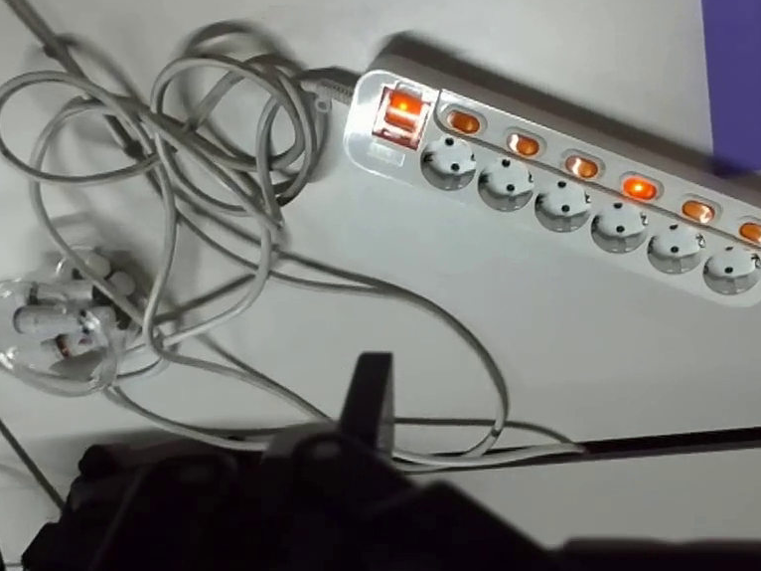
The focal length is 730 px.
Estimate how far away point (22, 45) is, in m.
0.54
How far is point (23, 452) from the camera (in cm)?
80.9
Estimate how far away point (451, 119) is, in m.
0.48
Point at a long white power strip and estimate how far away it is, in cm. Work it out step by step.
Position in the image: (635, 209)
Edges: (549, 236), (592, 125)
Size in pixels = sqrt((592 - 549)^2 + (236 - 125)^2) = 119 px
True size ≈ 8.0 cm
Depth = focal length * true size / size in pixels = 730 * 8.0 / 119 = 49.1 cm
